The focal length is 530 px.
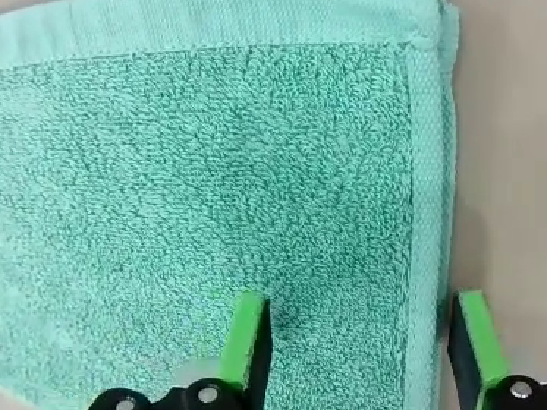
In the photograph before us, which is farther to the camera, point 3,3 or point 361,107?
point 3,3

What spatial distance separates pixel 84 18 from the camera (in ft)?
0.502

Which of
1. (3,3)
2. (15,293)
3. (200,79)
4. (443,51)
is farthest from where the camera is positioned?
(15,293)

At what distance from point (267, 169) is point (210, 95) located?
2.6 centimetres

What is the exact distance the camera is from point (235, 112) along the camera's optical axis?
143mm

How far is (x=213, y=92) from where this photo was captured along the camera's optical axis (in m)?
0.144

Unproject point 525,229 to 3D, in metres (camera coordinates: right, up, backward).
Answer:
(0.069, -0.007, -0.134)

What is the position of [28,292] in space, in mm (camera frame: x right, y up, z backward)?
(-102, -37, -203)

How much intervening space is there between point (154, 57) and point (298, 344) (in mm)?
97

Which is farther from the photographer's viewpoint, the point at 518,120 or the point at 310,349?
the point at 310,349

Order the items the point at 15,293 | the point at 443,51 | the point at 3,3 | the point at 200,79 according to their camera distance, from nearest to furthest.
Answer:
the point at 443,51
the point at 200,79
the point at 3,3
the point at 15,293

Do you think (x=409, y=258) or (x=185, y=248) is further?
(x=185, y=248)

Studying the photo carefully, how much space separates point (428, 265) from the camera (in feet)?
0.456

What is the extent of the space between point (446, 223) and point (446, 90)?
0.037m

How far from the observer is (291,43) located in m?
0.132

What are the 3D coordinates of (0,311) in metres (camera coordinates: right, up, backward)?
(-0.123, -0.048, -0.214)

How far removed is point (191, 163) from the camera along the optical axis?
154 millimetres

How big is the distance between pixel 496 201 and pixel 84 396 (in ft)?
0.593

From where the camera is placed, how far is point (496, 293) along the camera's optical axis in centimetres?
14.4

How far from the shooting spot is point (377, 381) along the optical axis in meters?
0.153

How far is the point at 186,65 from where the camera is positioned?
14.5cm

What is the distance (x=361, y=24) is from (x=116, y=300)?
0.128 meters

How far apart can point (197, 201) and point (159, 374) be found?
0.242 feet
